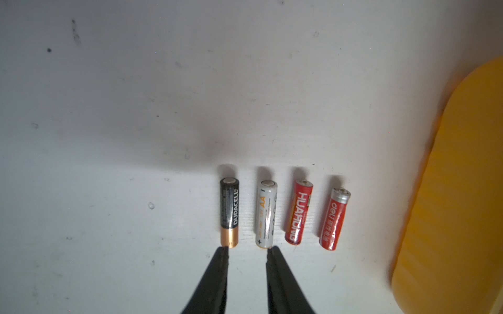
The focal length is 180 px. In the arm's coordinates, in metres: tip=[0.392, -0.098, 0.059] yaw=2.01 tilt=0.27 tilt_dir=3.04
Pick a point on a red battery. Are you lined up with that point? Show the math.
Red battery: at (302, 188)
Where the gripper would land: (241, 208)
Error right in the picture ≈ 0.043 m
Error up in the picture ≈ 0.019 m
Picture right, in the arm's axes = (cos(yaw), sin(yaw)) = (cos(2.01), sin(2.01)) = (-0.425, 0.905)
Picture up, in the arm's axes = (-sin(yaw), cos(yaw)) = (-0.905, -0.425)
Move = error right · picture right + error up · picture up = 0.043 · (-0.425, 0.905) + 0.019 · (-0.905, -0.425) = (-0.035, 0.031) m
New position = tip + move = (0.392, -0.098) + (-0.035, 0.031) = (0.357, -0.067) m
Length of the move = √((-0.035)² + 0.031²) = 0.047 m
Lined up (within 0.02 m)? 0.047 ≥ 0.02, so no
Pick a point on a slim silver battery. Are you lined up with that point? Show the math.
Slim silver battery: at (268, 186)
Where the gripper would land: (241, 208)
Error right in the picture ≈ 0.018 m
Error up in the picture ≈ 0.021 m
Picture right, in the arm's axes = (cos(yaw), sin(yaw)) = (cos(2.01), sin(2.01)) = (-0.425, 0.905)
Picture up, in the arm's axes = (-sin(yaw), cos(yaw)) = (-0.905, -0.425)
Move = error right · picture right + error up · picture up = 0.018 · (-0.425, 0.905) + 0.021 · (-0.905, -0.425) = (-0.027, 0.007) m
New position = tip + move = (0.392, -0.098) + (-0.027, 0.007) = (0.365, -0.091) m
Length of the move = √((-0.027)² + 0.007²) = 0.028 m
Lined up (within 0.02 m)? 0.028 ≥ 0.02, so no
